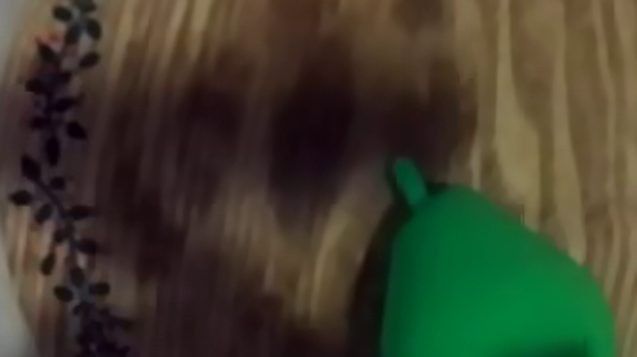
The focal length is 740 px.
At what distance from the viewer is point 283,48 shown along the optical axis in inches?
9.59

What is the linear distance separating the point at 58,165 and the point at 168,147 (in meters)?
0.039

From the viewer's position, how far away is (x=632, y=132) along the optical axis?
0.236 m

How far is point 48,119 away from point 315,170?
9.3 centimetres

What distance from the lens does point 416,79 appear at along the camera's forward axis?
0.792ft

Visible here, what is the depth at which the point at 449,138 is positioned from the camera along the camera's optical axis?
0.239 metres

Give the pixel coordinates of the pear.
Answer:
[493,335]

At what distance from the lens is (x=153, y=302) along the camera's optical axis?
0.775ft

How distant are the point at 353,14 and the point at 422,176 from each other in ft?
0.194

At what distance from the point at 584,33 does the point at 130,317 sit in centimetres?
18.1

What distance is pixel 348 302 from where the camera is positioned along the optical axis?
0.778ft

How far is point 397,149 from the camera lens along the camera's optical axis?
24.0 cm

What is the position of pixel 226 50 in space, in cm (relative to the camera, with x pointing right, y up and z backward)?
(-3.1, 4.3, -24.4)

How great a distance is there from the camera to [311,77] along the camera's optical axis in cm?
24.3

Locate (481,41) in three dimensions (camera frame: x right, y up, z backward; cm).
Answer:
(5.4, 4.6, -24.1)
